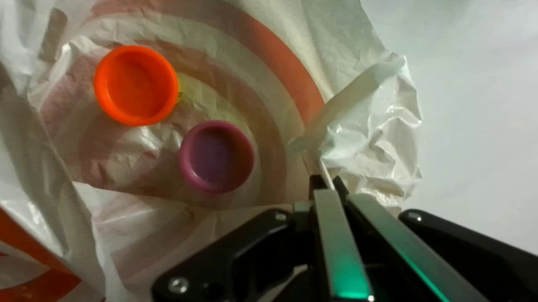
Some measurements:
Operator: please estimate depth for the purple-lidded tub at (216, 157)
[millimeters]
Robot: 217 mm
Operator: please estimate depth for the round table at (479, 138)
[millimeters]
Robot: 277 mm
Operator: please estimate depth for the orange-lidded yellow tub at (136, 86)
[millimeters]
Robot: 203 mm
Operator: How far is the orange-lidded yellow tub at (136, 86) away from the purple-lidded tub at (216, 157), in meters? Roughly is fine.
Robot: 0.07 m
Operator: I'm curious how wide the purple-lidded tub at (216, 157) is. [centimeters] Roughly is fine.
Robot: 5 cm
